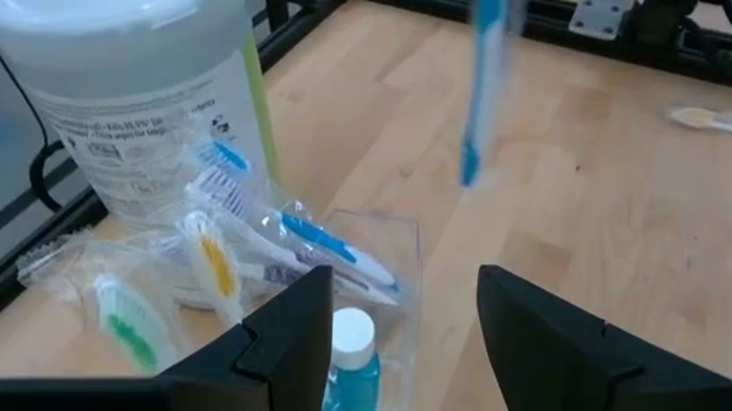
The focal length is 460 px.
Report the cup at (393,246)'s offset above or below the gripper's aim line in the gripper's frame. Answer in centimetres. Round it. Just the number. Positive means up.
-10

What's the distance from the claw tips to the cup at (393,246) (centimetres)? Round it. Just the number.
24

